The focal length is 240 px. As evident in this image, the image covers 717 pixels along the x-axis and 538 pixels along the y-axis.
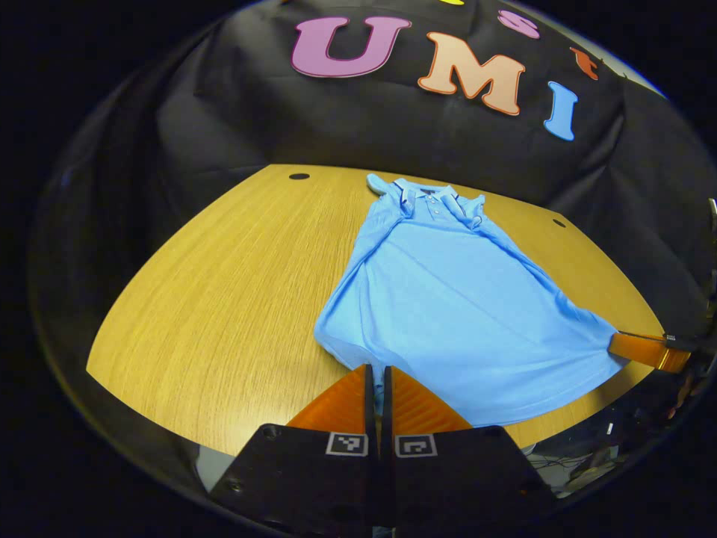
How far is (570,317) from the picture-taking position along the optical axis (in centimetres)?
22.3

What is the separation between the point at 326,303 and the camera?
22.8 cm

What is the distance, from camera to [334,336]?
0.20m

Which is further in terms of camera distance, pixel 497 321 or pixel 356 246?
pixel 356 246

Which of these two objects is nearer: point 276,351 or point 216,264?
point 276,351

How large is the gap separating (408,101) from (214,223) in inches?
22.66

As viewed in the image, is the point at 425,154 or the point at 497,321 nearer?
the point at 497,321

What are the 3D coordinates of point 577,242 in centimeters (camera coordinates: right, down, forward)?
(61.8, -9.1, 46.1)

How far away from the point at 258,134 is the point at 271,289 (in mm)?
593

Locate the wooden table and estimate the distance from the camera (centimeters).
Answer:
(228,283), 24.5 centimeters

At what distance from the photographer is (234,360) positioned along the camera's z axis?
172 mm

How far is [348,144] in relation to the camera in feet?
1.96

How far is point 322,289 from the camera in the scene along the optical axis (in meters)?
0.25

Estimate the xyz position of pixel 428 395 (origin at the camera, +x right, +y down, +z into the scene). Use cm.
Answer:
(3.4, 7.4, 10.3)

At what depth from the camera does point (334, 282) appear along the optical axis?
26.4 centimetres

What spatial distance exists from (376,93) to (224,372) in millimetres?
713

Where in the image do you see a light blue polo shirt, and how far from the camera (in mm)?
(451, 299), 250 mm

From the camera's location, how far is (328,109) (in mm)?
508

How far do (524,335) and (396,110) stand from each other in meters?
0.65
